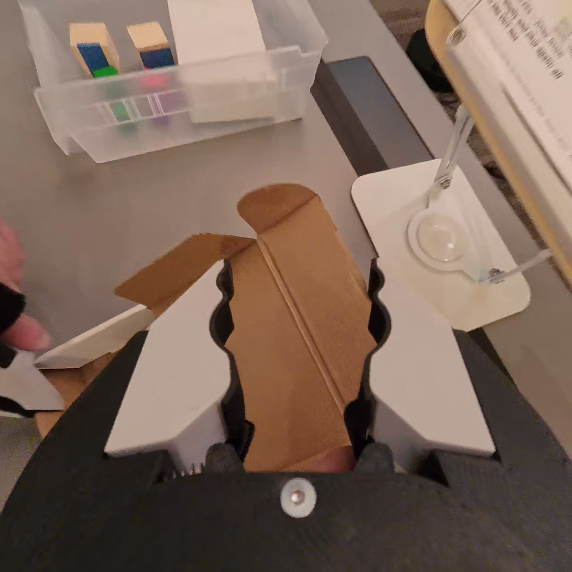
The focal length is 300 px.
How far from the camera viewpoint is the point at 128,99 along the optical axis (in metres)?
0.303

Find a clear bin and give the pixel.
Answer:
[176,133]

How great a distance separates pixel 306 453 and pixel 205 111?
14.11 inches

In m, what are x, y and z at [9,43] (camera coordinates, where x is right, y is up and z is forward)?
(-0.358, 0.315, 0.415)

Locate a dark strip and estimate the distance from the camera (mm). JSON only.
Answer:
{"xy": [370, 106], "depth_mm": 435}

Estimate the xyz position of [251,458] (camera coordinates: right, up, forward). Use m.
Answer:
(-0.023, -0.116, 0.202)

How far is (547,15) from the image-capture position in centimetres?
19.9

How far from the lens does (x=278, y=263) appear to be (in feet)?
0.680

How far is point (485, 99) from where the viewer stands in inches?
8.14

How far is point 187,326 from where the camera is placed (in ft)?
0.301

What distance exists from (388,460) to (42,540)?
0.059 m

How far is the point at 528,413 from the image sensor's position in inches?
2.52

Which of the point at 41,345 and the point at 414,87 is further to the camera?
the point at 414,87

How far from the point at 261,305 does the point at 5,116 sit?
41.6 centimetres

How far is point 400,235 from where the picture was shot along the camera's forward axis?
14.33 inches

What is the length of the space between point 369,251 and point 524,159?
181 mm

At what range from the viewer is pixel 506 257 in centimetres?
36.4

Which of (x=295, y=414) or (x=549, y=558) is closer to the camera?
(x=549, y=558)

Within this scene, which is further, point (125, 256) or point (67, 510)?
point (125, 256)
